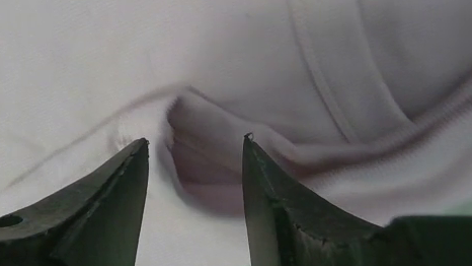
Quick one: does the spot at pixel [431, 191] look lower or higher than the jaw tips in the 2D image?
The spot at pixel [431, 191] is lower in the 2D image.

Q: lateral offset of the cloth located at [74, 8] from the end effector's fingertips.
Best guess: 5.1 cm left.

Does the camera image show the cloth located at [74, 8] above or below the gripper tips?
The cloth located at [74, 8] appears above the gripper tips in the camera image.

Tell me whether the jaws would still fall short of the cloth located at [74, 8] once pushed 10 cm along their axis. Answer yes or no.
no

